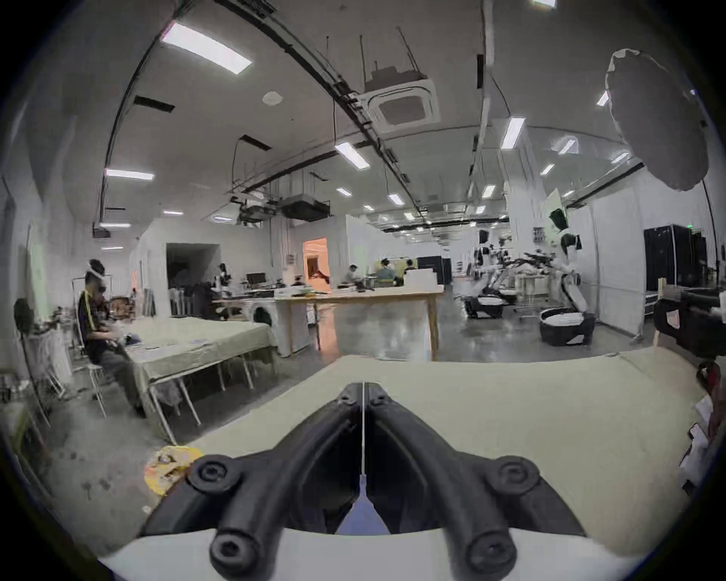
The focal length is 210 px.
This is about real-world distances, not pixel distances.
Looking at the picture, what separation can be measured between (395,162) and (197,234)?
23.717 ft

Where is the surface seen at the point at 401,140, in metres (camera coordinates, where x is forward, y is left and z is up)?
(5.692, -1.200, 4.778)

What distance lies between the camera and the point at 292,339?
251.5cm

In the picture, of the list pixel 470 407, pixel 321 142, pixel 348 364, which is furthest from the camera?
pixel 321 142

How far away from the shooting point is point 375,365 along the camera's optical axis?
42.18 inches

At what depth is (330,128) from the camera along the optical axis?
4.712 m

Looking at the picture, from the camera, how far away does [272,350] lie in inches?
70.12

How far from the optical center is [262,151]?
5.219 m

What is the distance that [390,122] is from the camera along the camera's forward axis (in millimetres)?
2634

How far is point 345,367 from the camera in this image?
3.552 ft

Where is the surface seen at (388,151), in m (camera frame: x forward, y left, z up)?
(6.262, -0.843, 4.745)

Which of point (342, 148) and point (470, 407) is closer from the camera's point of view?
point (470, 407)

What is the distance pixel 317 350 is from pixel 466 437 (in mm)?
2455

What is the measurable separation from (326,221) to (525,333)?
6.769 meters

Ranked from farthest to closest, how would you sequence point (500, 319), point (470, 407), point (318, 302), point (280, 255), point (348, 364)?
point (280, 255), point (500, 319), point (318, 302), point (348, 364), point (470, 407)

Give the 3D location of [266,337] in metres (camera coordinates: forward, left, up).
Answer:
(1.731, 0.842, -0.406)

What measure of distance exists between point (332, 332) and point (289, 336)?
4.603ft

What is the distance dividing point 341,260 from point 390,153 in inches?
163.77

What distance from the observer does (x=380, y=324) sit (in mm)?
4189

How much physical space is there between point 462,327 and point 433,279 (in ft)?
5.703

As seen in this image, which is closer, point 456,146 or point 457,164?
point 456,146

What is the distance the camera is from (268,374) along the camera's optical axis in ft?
6.459

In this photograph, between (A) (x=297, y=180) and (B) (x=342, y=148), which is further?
(A) (x=297, y=180)
